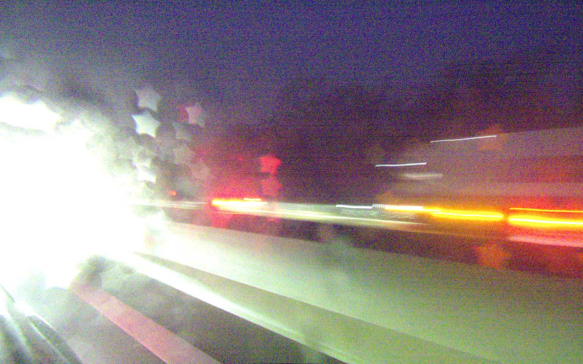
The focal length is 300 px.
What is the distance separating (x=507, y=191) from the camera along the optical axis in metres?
12.2

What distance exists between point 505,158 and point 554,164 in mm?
1615

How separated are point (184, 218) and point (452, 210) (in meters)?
11.2

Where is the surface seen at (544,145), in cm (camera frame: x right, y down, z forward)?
(963, -128, 1133)

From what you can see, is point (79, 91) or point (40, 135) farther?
point (40, 135)

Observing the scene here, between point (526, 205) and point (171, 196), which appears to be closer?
point (526, 205)

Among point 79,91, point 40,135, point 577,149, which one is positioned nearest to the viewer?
point 79,91

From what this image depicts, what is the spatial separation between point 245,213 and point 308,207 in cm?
2022

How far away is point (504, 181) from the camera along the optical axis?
12.3 meters

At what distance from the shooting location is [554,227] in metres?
11.0

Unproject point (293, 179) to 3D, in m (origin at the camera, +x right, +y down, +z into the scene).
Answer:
(1.25, -0.30, 58.02)

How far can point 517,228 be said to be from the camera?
1175 cm

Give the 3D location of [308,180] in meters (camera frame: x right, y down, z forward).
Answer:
(3.64, 0.00, 52.35)

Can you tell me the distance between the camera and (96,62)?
1107mm

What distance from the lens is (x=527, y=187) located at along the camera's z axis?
11.6 metres

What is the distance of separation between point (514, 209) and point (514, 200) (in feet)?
1.05

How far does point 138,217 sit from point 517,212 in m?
14.2

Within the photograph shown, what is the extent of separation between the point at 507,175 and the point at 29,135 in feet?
48.8

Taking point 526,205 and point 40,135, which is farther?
point 526,205

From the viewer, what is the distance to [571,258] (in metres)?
3.27

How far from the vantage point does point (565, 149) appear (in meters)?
10.9

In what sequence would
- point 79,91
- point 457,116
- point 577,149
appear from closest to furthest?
point 79,91 → point 577,149 → point 457,116

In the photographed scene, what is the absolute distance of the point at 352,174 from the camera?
160 ft
